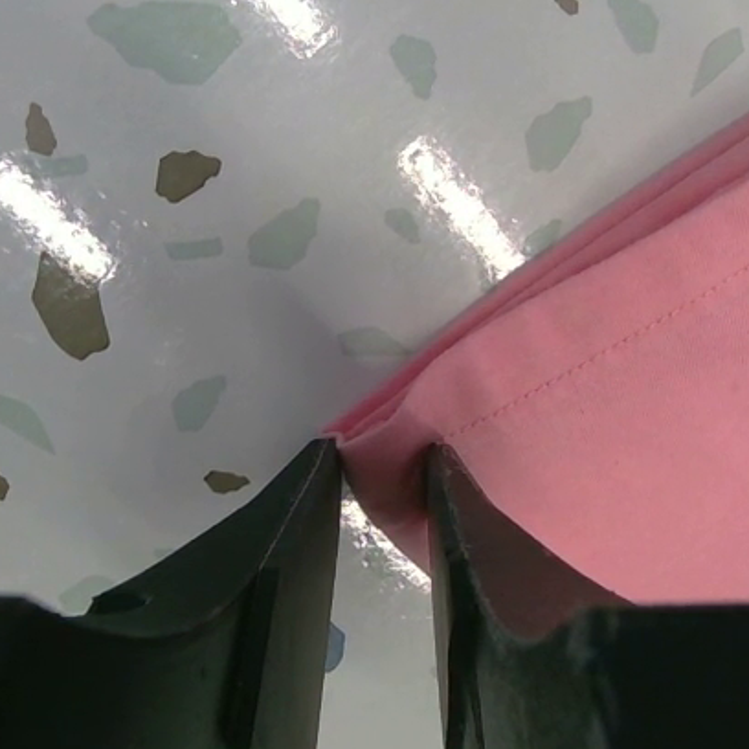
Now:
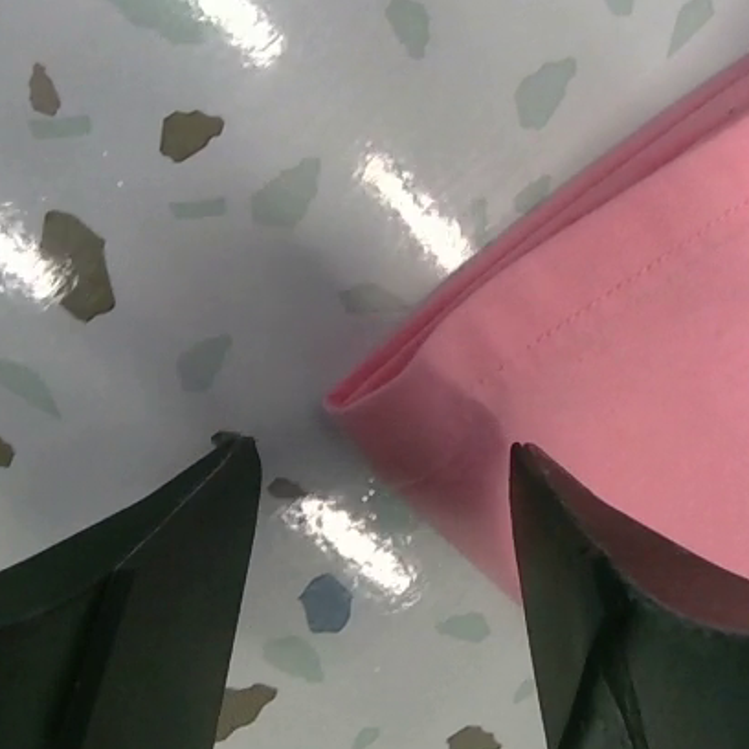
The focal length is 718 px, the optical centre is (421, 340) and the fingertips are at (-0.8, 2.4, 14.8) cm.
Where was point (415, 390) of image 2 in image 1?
[405, 433]
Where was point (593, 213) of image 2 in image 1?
[603, 262]
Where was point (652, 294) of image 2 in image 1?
[661, 348]
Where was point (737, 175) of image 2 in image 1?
out of view
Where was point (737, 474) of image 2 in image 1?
out of view
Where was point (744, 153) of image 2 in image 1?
out of view
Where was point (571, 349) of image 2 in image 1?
[572, 401]
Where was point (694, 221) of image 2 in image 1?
[710, 275]
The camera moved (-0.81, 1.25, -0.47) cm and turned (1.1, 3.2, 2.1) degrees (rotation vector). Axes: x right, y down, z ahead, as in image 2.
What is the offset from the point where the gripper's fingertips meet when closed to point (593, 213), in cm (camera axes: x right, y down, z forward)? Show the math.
Match in image 1: (603, 262)
Lens distortion: small
Corrected for the turn = (603, 262) rotated by (-1.1, -3.2, -2.1) degrees = (558, 271)
Shift in y = 271 - 213 = 58 px
Pixels from centre = 271 - 340 = -69 px
Depth = (focal length * move down - pixels from centre * move ahead) / shift = (718 * 1.25 - (-69) * (-0.47)) / 58 = (897.5 - 32.43) / 58 = 865.07 / 58 = 14.9 cm
Right of the camera = (x - centre x) * depth / focal length = (593 - 421) * 14.9 / 718 = 3.6 cm
Down from the camera = (y - centre y) * depth / focal length = (213 - 340) * 14.9 / 718 = -2.6 cm
From the fingertips = (right, down, depth) - fingertips = (3.6, -2.6, 14.9) - (-0.8, 2.4, 14.8) = (4.4, -5.0, 0.1) cm
Between the fingers? no
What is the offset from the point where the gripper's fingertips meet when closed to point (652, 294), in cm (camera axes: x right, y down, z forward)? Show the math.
Match in image 1: (661, 348)
Lens distortion: small
Corrected for the turn = (661, 348) rotated by (-1.1, -3.2, -2.1) degrees = (618, 354)
Shift in y = 354 - 294 = 60 px
Pixels from centre = 354 - 340 = 14 px
Depth = (focal length * move down - pixels from centre * move ahead) / shift = (718 * 1.25 - 14 * (-0.47)) / 60 = (897.5 - (-6.58)) / 60 = 904.08 / 60 = 15.1 cm
Right of the camera = (x - centre x) * depth / focal length = (652 - 421) * 15.1 / 718 = 4.9 cm
Down from the camera = (y - centre y) * depth / focal length = (294 - 340) * 15.1 / 718 = -1.0 cm
From the fingertips = (right, down, depth) - fingertips = (4.9, -1.0, 15.1) - (-0.8, 2.4, 14.8) = (5.7, -3.4, 0.3) cm
Between the fingers? no
